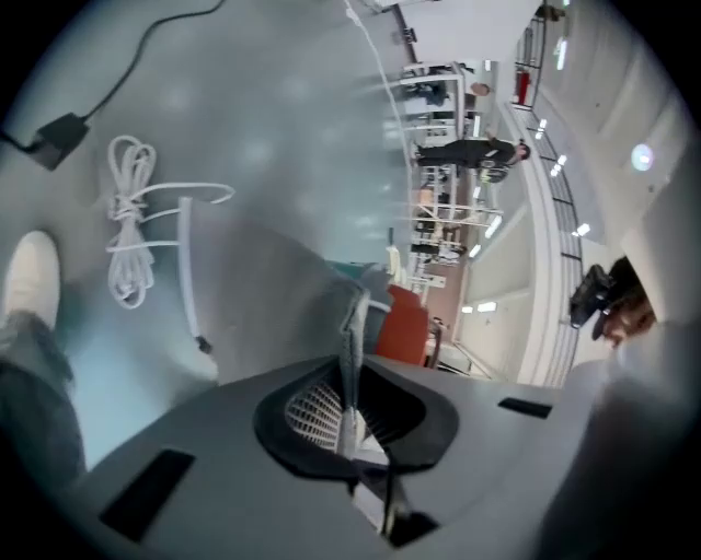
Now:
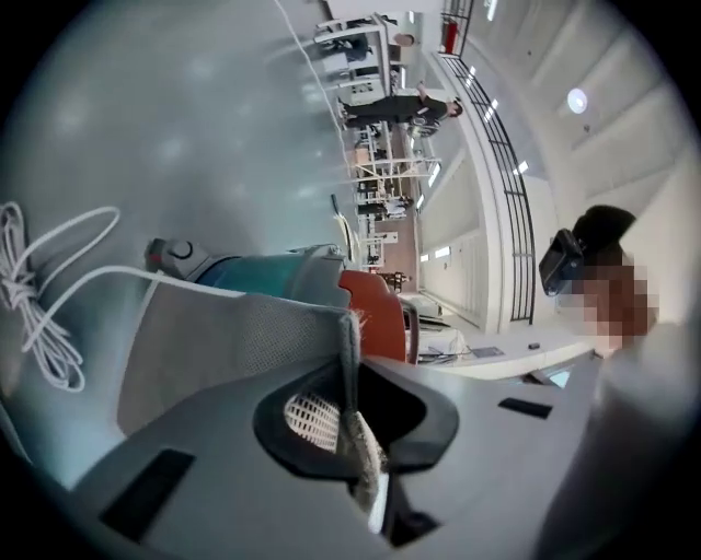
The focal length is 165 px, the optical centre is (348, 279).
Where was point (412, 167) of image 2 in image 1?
[472, 216]
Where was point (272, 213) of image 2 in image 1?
[337, 231]
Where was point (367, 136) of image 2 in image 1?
[434, 178]
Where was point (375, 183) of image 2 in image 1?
[433, 224]
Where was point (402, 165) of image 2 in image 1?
[463, 212]
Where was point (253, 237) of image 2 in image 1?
[315, 248]
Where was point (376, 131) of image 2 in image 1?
[444, 175]
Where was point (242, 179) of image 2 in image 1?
[321, 198]
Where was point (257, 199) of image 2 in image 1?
[329, 217]
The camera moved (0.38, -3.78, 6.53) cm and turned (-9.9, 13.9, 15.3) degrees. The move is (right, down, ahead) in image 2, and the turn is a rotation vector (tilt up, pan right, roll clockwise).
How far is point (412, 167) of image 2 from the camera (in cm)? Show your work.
In image 1: (472, 216)
Lens distortion: too large to triangulate
Estimated depth ≈ 295.9 cm
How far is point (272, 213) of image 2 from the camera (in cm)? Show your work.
In image 1: (337, 231)
Lens distortion: too large to triangulate
Estimated depth ≈ 55.8 cm
